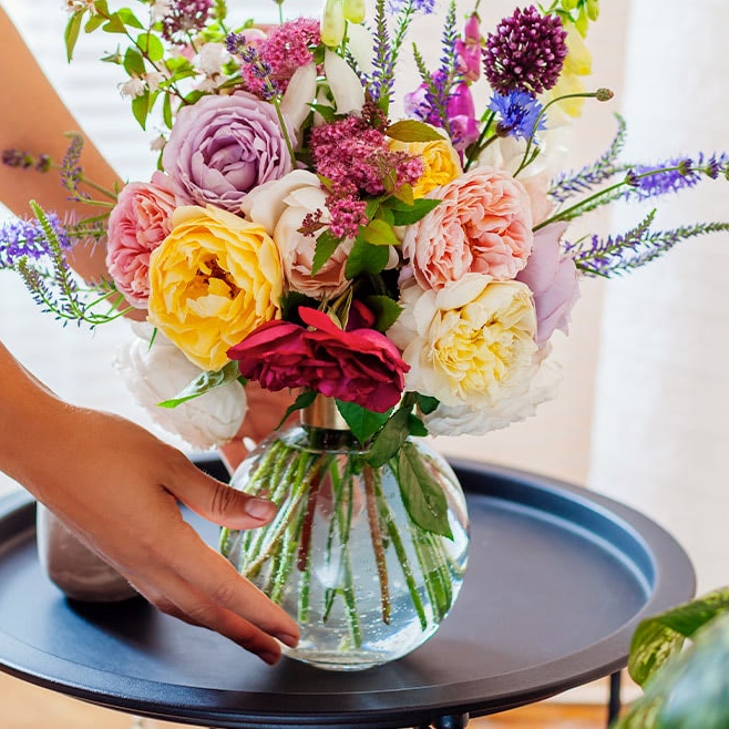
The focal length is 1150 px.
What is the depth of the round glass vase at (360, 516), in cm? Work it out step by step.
Endpoints: (327, 399), (327, 669)
True size: about 18.6 cm
Size in the image = 669 - 399 = 270 px
Distance from the camera = focal length * true size / size in the image = 1150 * 18.6 / 270 = 79.2 cm
